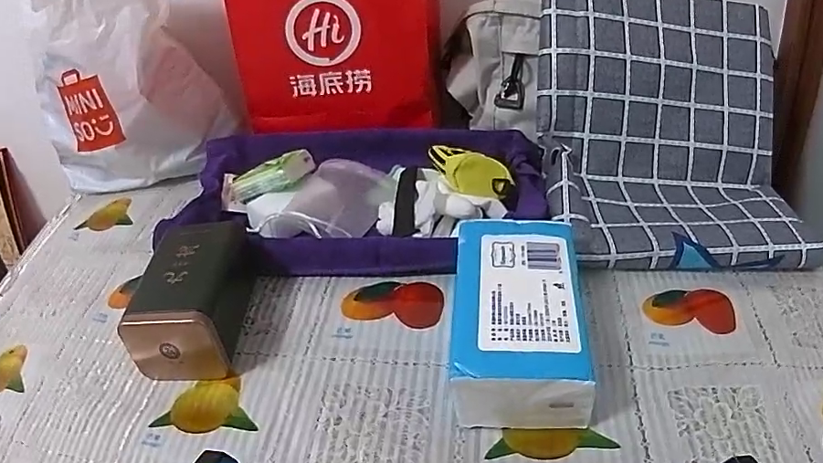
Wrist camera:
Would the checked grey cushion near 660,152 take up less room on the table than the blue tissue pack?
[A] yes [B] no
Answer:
B
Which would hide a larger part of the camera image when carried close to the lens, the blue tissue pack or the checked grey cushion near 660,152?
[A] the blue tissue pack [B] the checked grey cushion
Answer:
B
